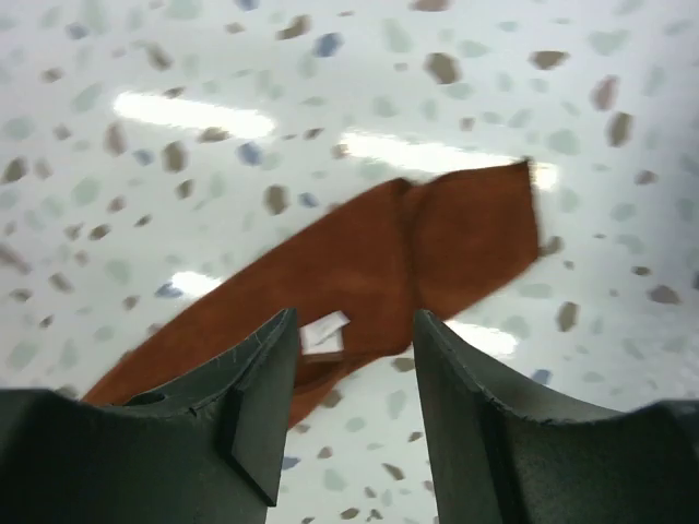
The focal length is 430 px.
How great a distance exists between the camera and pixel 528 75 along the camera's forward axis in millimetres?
255

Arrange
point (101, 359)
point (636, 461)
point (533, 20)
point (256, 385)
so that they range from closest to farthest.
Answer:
point (636, 461)
point (256, 385)
point (533, 20)
point (101, 359)

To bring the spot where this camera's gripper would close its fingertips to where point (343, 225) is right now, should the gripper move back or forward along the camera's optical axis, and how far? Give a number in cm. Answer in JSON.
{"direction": "forward", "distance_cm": 12.0}

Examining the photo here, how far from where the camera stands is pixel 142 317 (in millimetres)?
295

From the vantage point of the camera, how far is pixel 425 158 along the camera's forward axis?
267mm

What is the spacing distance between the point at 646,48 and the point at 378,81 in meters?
0.157

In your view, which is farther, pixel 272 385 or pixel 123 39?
pixel 123 39

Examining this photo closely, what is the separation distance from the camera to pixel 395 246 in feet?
0.864

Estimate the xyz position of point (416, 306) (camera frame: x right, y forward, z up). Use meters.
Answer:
(0.036, 0.268, -0.023)

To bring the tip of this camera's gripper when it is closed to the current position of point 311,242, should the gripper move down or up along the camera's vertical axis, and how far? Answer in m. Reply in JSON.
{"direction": "up", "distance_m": 0.034}

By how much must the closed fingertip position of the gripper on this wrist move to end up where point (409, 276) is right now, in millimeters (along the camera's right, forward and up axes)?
(33, 116, 13)

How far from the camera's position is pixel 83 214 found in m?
0.285

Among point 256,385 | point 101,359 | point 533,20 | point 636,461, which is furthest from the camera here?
point 101,359

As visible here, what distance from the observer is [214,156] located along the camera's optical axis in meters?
0.274

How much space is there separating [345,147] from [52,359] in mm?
257

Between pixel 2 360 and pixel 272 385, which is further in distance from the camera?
pixel 2 360

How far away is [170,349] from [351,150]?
17.9 centimetres

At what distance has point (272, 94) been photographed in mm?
265

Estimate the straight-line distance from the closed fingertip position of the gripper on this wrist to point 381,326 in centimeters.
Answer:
11.9

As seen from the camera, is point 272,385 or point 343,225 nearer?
point 272,385

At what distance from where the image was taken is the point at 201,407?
0.214 feet

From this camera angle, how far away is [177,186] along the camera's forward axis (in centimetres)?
27.9

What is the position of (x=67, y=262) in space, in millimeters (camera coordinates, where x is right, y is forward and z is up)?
(-200, 292, 4)

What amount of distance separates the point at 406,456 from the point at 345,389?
0.216ft

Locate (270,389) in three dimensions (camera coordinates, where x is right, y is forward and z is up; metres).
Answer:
(-0.021, 0.103, -0.029)

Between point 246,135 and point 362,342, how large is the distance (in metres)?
0.149

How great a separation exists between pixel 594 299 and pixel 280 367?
0.237 metres
